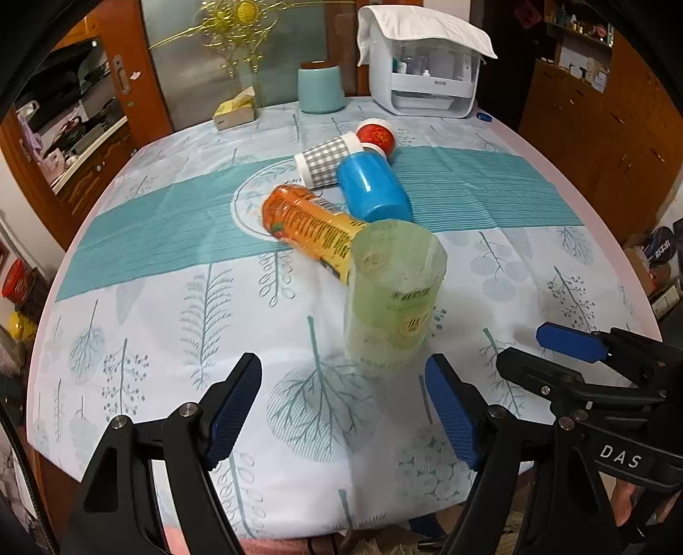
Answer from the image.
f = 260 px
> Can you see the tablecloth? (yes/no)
Yes
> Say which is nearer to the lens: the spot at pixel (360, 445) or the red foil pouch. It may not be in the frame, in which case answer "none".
none
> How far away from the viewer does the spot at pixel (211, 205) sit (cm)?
About 34.4 cm
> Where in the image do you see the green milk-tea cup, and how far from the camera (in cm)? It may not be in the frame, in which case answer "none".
(391, 299), 13.4 cm
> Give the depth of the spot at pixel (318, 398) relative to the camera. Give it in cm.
About 20.0 cm
